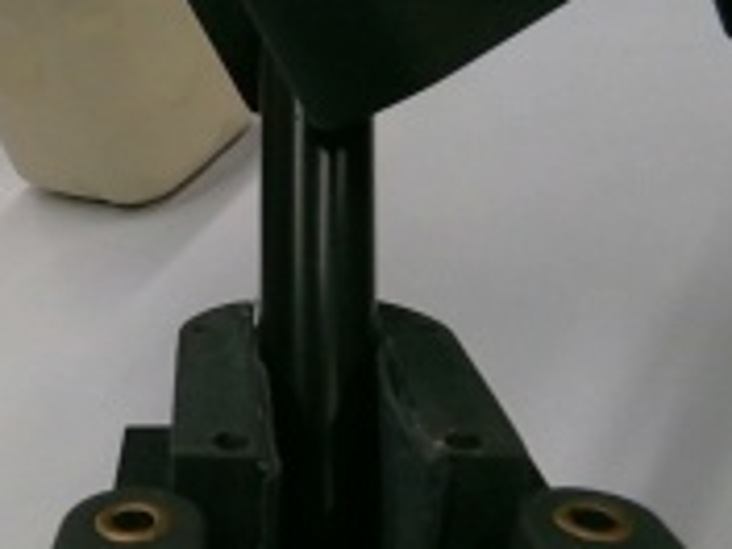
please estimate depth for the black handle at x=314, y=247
3.2 inches
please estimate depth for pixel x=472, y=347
9.3 inches
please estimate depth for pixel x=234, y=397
3.1 inches
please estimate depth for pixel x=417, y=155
12.5 inches
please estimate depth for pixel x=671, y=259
9.9 inches
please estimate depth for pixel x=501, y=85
13.6 inches
